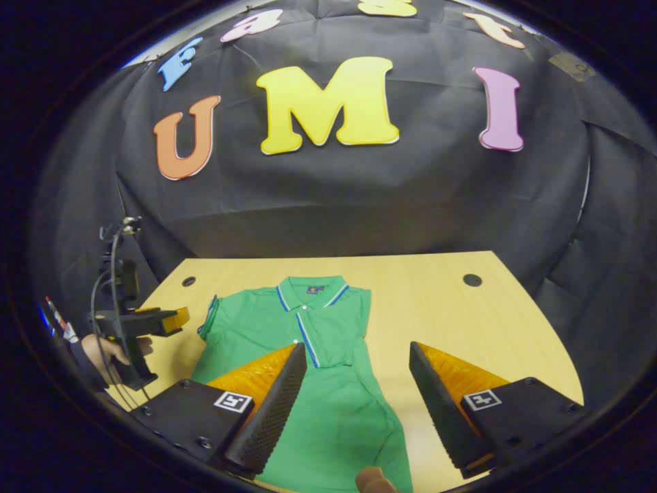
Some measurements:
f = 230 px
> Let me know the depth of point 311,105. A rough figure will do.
about 440 millimeters
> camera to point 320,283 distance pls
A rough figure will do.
about 548 millimeters
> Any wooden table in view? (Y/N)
Y
